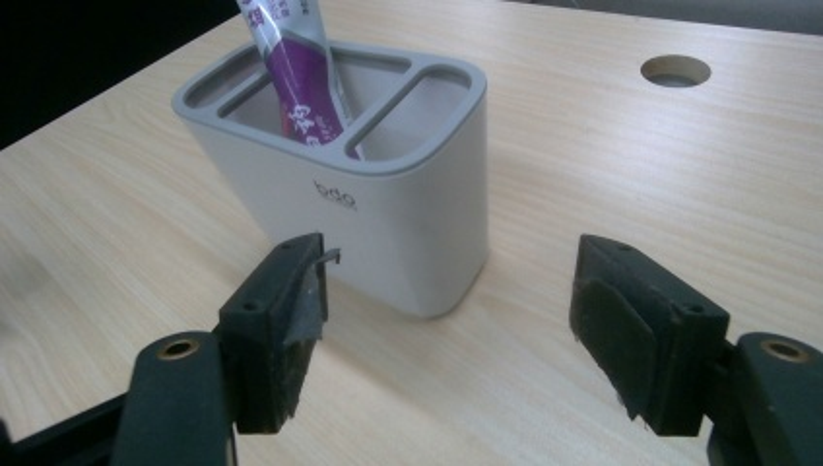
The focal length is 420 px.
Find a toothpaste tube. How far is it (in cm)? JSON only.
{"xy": [284, 22], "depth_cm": 18.5}
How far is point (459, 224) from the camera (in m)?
0.19
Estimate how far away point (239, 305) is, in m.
0.07
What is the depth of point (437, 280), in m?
0.20
